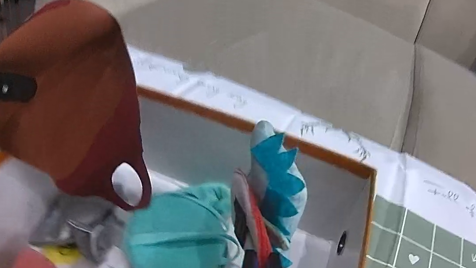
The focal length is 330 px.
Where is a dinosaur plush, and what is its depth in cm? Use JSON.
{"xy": [276, 188], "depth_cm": 15.8}
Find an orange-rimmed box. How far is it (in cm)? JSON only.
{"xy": [365, 218], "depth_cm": 22.6}
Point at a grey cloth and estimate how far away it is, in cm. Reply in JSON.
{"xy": [87, 224], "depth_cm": 26.7}
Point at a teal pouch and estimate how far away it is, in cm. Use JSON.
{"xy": [176, 228], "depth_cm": 26.4}
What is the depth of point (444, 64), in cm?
76.7
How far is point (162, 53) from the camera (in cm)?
56.7
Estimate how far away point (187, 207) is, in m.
0.287
